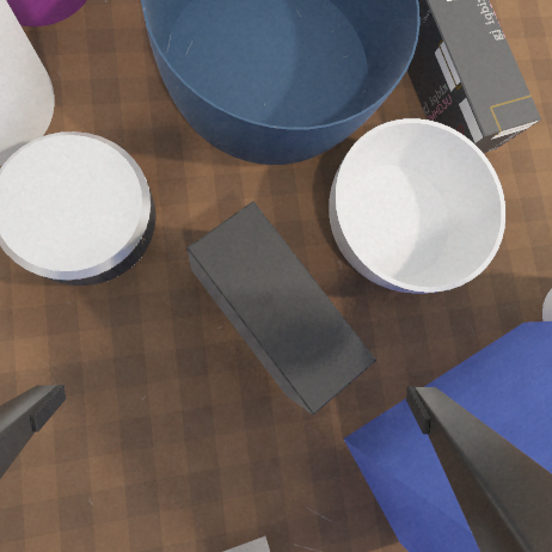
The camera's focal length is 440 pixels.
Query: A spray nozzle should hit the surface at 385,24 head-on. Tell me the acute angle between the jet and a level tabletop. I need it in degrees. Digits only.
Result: 6
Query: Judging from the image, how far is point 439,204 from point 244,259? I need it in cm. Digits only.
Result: 17
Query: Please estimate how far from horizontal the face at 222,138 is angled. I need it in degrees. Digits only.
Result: 83
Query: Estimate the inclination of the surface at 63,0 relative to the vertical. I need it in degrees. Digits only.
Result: 3
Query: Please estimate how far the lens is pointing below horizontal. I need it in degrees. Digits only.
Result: 78
